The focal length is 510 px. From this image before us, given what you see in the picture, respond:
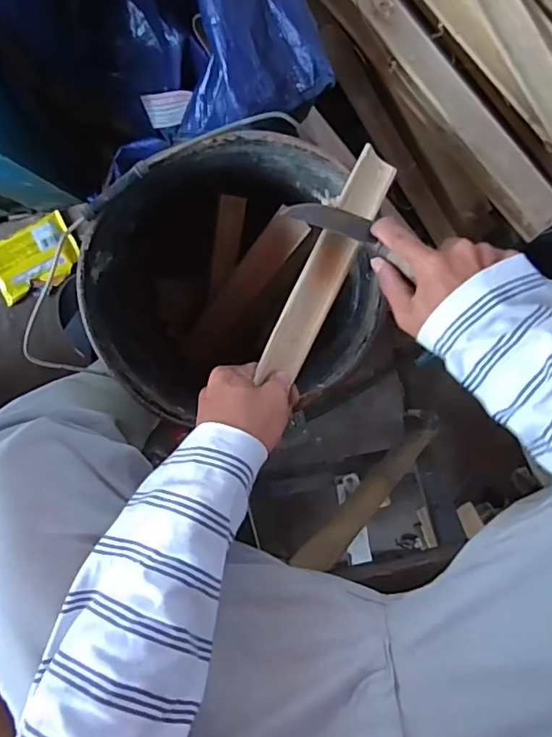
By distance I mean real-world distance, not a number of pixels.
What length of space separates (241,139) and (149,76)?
0.793 ft

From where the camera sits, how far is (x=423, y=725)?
13.23 inches

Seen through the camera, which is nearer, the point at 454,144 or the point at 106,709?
the point at 106,709

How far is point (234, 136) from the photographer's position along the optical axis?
478 mm

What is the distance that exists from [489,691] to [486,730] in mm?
22

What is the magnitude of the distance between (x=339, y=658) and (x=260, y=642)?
60 mm

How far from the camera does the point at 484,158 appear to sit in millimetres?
597

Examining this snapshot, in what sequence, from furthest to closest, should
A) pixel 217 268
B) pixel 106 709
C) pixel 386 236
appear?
pixel 217 268, pixel 386 236, pixel 106 709

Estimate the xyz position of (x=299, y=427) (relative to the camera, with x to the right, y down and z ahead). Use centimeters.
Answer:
(4.0, 9.1, 83.9)

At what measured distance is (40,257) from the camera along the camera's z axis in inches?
32.44

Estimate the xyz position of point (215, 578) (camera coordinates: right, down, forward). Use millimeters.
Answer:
(-40, 141, 355)

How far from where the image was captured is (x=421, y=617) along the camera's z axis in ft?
1.231

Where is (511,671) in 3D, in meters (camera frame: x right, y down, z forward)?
(0.156, 0.198, 0.344)

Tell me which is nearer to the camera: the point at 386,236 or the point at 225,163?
the point at 386,236

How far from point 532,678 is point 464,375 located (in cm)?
20.8

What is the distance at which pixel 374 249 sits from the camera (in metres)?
0.441

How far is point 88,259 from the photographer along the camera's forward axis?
1.586 feet

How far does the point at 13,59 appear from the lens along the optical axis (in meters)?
0.599

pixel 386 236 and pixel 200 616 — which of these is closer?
pixel 200 616

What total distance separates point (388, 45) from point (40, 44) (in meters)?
0.402

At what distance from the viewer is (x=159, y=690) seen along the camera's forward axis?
0.318 m

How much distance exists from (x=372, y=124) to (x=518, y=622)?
628 mm

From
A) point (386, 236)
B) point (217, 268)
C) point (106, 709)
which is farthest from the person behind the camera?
point (217, 268)
